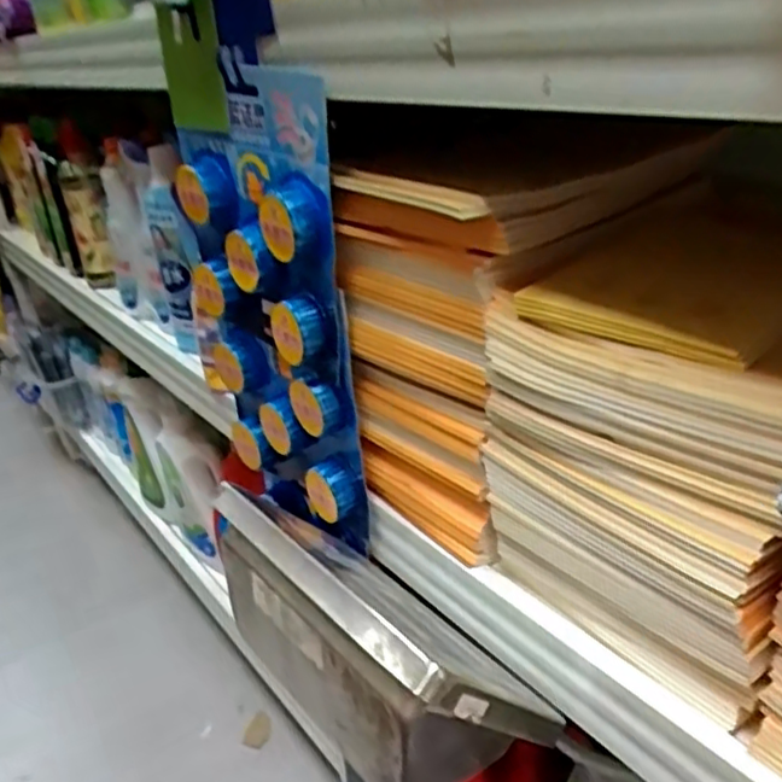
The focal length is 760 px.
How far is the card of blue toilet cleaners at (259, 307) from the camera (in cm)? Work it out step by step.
Edges: (241, 63), (287, 510)
Physical span ≈ 37.8 cm
Span in the image = √((287 - 241)² + (510 - 63)²) = 449 px
Depth = focal length × physical span / span in the image = 760 × 37.8 / 449 = 64.0 cm
